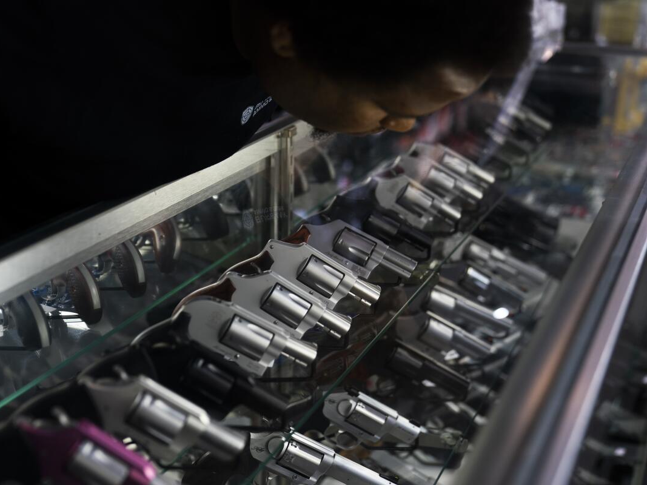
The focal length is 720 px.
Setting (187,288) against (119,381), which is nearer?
(119,381)

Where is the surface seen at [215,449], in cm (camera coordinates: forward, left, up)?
(65, 10, -18)

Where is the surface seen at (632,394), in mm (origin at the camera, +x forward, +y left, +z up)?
(1342, -575, -284)

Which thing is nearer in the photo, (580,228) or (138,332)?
(138,332)

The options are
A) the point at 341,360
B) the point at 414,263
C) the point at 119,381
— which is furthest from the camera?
the point at 414,263

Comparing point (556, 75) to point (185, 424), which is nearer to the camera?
point (185, 424)

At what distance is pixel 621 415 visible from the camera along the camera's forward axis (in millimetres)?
1208

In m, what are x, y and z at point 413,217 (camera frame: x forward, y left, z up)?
(1.15, -0.14, 0.04)

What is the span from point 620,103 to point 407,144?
2.85 feet

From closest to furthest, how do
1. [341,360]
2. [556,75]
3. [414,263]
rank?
[341,360]
[414,263]
[556,75]

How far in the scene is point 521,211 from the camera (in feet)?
5.10

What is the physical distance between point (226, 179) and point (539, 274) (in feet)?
2.37

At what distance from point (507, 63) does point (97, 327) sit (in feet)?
1.63

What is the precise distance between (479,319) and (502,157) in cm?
52

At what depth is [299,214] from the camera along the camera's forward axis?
1049mm

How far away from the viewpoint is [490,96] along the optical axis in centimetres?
173

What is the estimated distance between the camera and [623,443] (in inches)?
52.9

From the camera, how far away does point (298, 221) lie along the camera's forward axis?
40.0 inches

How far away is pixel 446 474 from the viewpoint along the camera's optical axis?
0.94m

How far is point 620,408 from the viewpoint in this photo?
45.9 inches

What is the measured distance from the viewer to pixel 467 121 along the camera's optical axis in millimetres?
1617

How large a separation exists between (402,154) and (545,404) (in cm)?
90

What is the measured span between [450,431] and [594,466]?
227 millimetres
